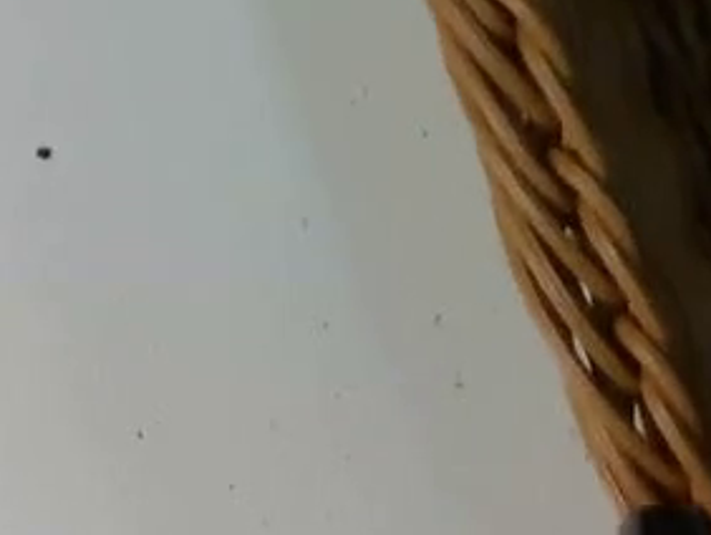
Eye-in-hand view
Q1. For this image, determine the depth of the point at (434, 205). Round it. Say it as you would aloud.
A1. twenty-seven centimetres

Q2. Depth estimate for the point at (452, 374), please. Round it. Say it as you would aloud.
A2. twenty-six centimetres

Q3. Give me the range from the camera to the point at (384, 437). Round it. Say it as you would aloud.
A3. twenty-seven centimetres

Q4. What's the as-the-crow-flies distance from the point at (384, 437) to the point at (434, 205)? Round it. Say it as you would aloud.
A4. four centimetres

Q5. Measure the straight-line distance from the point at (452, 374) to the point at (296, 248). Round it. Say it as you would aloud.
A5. three centimetres

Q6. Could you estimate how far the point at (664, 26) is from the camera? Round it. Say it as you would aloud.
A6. twenty-six centimetres

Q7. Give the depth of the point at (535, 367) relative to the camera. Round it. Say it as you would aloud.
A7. twenty-six centimetres

